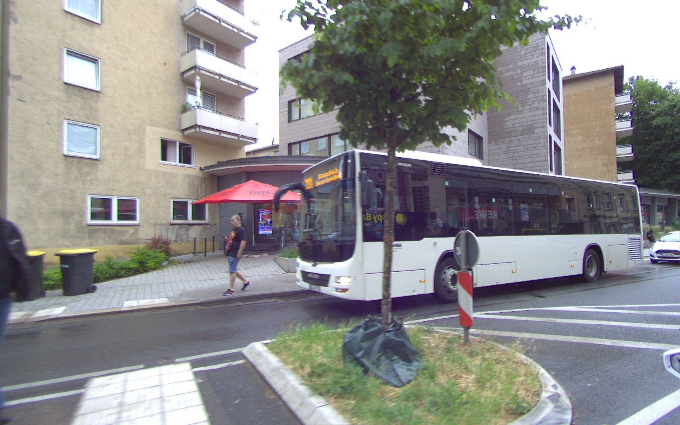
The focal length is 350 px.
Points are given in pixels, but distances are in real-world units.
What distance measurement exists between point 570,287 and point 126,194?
666 inches

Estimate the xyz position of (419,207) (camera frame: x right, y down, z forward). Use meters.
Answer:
(1.55, -0.16, 7.03)

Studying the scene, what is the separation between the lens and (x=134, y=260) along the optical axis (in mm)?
11687

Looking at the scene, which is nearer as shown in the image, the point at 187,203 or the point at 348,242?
the point at 348,242

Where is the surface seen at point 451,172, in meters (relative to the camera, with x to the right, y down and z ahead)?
(2.36, -0.89, 7.58)

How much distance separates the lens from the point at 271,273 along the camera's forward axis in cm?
1147

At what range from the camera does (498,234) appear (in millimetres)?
8176

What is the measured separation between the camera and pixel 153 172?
1615 cm

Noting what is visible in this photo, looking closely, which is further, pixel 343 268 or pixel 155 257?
pixel 155 257

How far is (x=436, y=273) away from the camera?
7113 mm

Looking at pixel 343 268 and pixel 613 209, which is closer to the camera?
pixel 343 268

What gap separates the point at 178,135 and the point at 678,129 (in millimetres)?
52162

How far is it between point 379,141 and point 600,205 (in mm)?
10613

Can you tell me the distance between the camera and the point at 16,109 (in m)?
12.5

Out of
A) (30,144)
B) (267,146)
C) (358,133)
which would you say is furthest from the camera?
(267,146)

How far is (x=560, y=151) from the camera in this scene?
34.7 meters

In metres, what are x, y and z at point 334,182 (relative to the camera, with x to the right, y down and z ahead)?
(-0.18, -0.68, 7.53)

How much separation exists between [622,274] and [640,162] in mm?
47796

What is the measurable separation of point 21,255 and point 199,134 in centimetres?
1561

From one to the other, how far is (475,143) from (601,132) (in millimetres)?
19648

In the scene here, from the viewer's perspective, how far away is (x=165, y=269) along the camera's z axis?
40.0 ft

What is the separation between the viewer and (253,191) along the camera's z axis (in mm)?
13212

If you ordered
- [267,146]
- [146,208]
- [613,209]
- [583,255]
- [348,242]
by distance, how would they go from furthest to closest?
[267,146], [146,208], [613,209], [583,255], [348,242]
